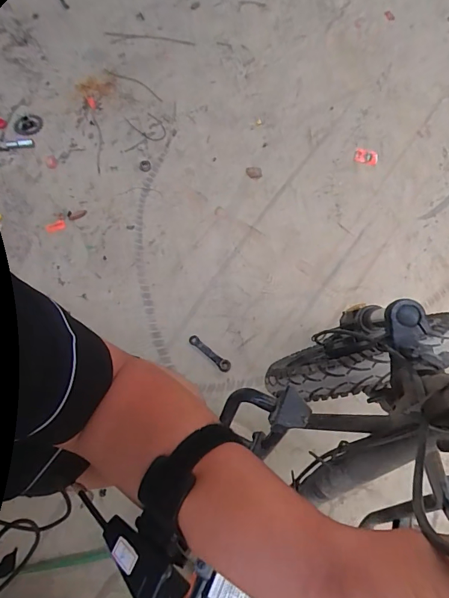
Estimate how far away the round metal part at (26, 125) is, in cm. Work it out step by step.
Edges: (14, 125), (43, 125)
True size: about 8.6 cm
Size in pixels = 43 - 14 = 29 px
Focal length: about 390 px
Depth = focal length * true size / size in pixels = 390 * 8.6 / 29 = 115.7 cm
